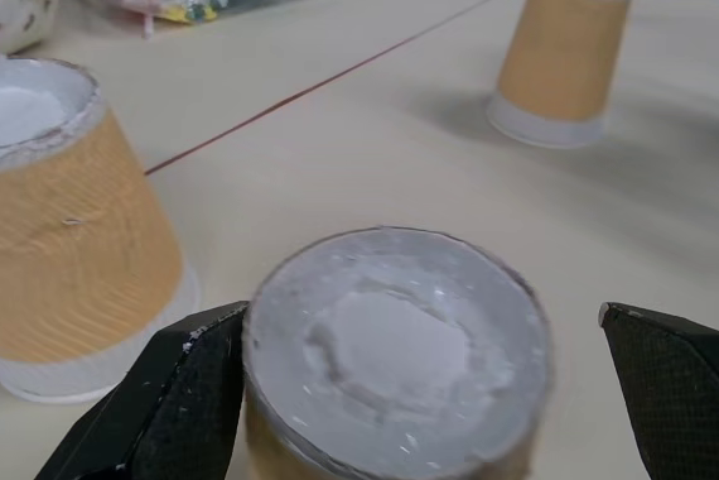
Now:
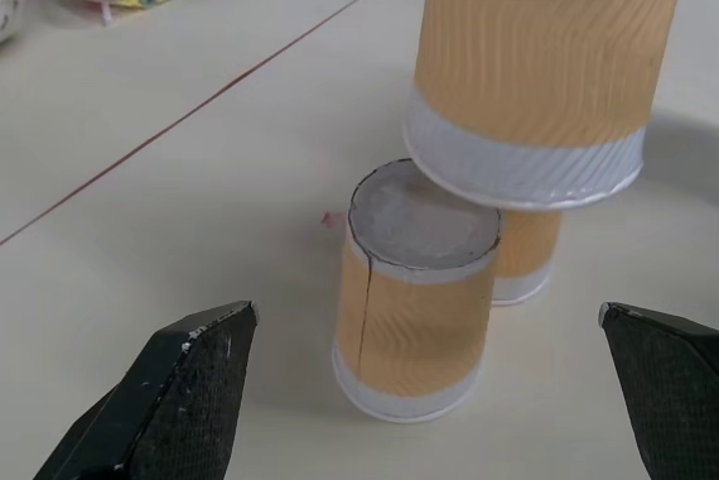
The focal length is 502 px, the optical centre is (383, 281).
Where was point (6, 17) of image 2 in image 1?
[33, 16]
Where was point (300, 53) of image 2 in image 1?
[362, 81]
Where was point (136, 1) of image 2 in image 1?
[183, 17]
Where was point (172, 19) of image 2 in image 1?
[220, 37]
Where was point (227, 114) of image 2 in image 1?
[271, 140]
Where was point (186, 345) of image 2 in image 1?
on the gripper
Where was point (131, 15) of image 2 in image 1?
[176, 31]
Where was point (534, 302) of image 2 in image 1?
hidden
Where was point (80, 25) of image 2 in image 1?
[118, 37]
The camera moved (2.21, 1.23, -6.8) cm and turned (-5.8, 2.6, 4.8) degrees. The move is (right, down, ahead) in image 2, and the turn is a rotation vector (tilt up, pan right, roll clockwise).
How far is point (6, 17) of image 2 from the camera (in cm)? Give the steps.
Match in image 1: (33, 16)
Lens distortion: small
Corrected for the turn = (33, 16) rotated by (5.8, -2.6, -4.8) degrees = (-50, -29)
Parallax in x = -50 − 6 = -56 px
Pixels from centre = -50 − 383 = -433 px
Depth = (focal length × move right − pixels from centre × move ahead) / parallax = (502 × 2.21 − (-433) × (-6.8)) / (-56) = (1109.42 − 2944.4) / (-56) = -1834.98 / (-56) = 32.8 cm
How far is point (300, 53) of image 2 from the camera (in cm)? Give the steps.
Match in image 1: (362, 81)
Lens distortion: small
Corrected for the turn = (362, 81) rotated by (5.8, -2.6, -4.8) degrees = (318, 22)
Parallax in y = 22 − 53 = -31 px
Pixels from centre = 22 − 281 = -259 px
Depth = (focal length × move down − pixels from centre × move ahead) / parallax = (502 × 1.23 − (-259) × (-6.8)) / (-31) = (617.46 − 1761.2) / (-31) = -1143.74 / (-31) = 36.9 cm
